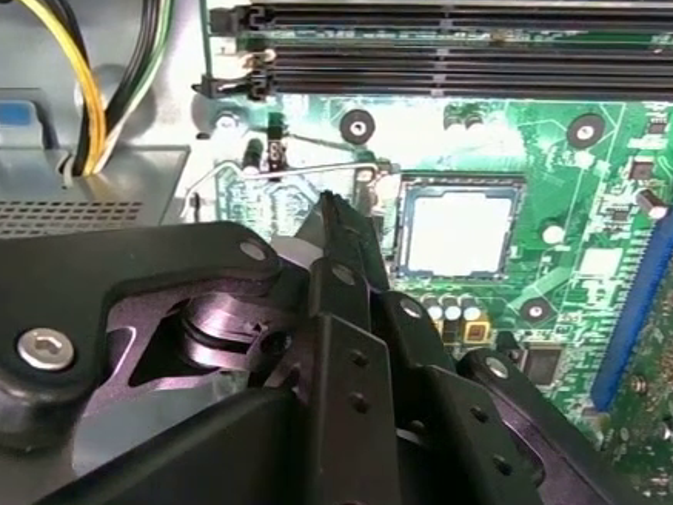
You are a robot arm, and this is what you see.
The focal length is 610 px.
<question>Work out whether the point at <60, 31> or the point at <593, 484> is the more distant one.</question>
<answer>point at <60, 31></answer>
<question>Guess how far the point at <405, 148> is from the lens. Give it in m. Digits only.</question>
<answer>0.211</answer>
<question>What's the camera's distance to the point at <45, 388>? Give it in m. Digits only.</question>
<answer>0.065</answer>
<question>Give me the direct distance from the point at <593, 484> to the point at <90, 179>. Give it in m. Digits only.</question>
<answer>0.167</answer>
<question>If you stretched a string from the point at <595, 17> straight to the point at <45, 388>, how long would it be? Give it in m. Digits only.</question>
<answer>0.180</answer>
